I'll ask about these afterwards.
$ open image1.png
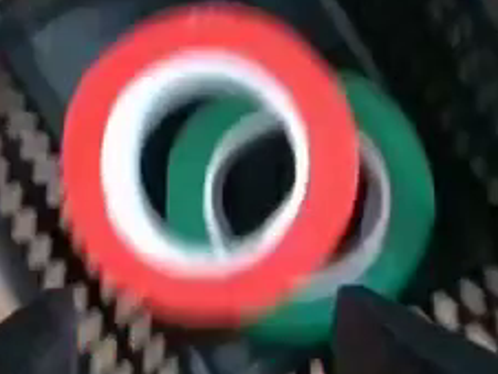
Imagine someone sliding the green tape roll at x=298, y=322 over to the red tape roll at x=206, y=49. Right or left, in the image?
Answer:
Left
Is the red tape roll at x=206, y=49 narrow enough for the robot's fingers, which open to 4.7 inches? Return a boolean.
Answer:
True
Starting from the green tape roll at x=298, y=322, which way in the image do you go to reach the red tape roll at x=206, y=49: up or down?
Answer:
Up
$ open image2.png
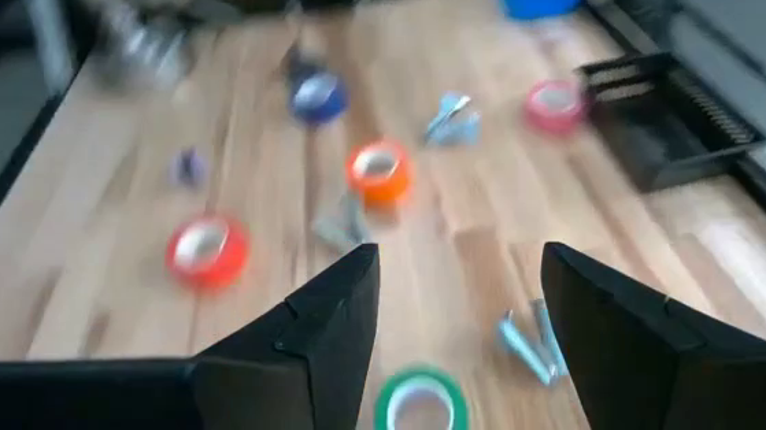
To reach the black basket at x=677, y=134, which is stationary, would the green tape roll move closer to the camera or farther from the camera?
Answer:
Farther
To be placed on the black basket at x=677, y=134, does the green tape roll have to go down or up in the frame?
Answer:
Up
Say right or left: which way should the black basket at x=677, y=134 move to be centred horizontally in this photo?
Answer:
Left
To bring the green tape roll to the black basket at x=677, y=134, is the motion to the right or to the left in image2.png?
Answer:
Right
